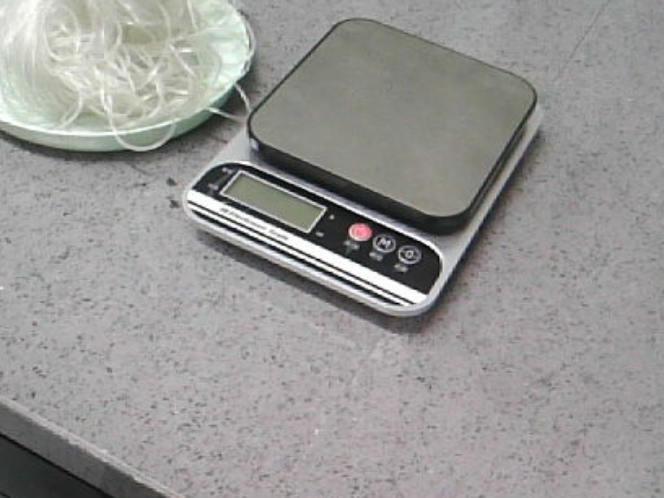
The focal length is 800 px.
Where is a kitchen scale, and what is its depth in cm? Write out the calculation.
Pixel: (360, 179)
Opposite edges: (267, 96), (481, 223)
Span in pixels = sqrt((481 - 267)^2 + (223 - 96)^2) = 249 px
Real span: about 14.3 cm
Depth = focal length * real span / span in pixels = 800 * 14.3 / 249 = 45.9 cm
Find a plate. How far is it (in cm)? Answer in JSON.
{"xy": [88, 132], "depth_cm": 46.1}
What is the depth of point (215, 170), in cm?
44.5
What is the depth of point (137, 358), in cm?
39.4
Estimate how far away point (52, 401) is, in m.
0.375
